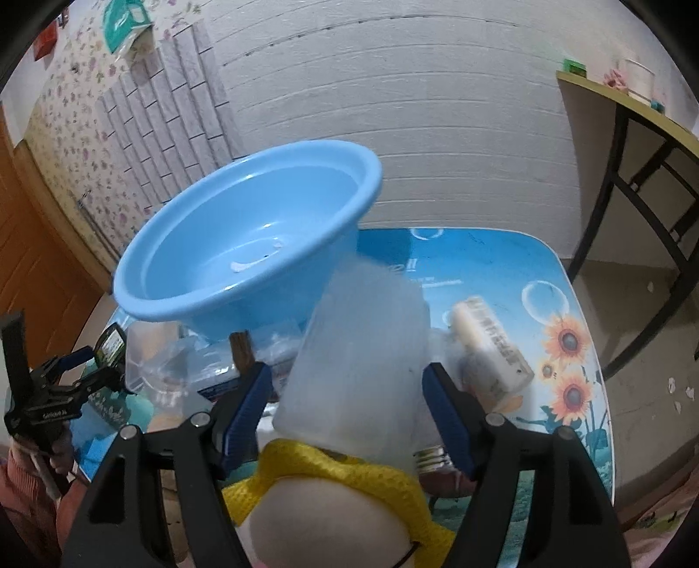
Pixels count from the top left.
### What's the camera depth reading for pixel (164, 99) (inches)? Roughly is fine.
21

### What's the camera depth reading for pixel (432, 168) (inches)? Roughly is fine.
26

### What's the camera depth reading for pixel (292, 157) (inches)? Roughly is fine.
11

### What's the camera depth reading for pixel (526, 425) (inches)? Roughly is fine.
5

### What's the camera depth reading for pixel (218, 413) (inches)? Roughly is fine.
3

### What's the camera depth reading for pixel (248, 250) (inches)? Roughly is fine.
12

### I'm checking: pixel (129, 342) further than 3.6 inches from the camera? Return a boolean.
True

